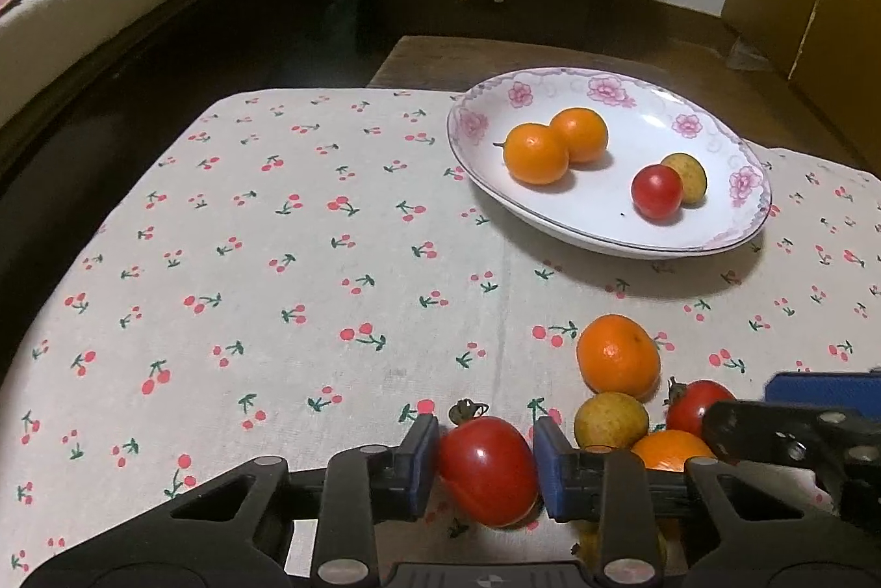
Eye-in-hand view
For the red tomato located at (485, 463) to end up at the orange located at (618, 358), does it shift right or left?
right
If the robot picked up the cherry-print cloth located at (304, 281), which horizontal direction would it need to carry it to reach the orange located at (618, 358)?
right
Holding the camera still, in which sideways direction must the white flowered plate located at (586, 211) be moved to be centred in the image?
left
Camera-relative depth: does the red tomato located at (485, 463) move closer or farther to get to the white flowered plate located at (586, 211)?
farther
The red tomato located at (485, 463) narrower than 5 cm? True or false?
true
Would getting the cherry-print cloth located at (304, 281) to the red tomato located at (485, 463) involve moving it closer to the camera or farther from the camera?
closer
vertically in the picture, does the red tomato located at (485, 463) go down or up to reach the cherry-print cloth located at (304, 281)?
up
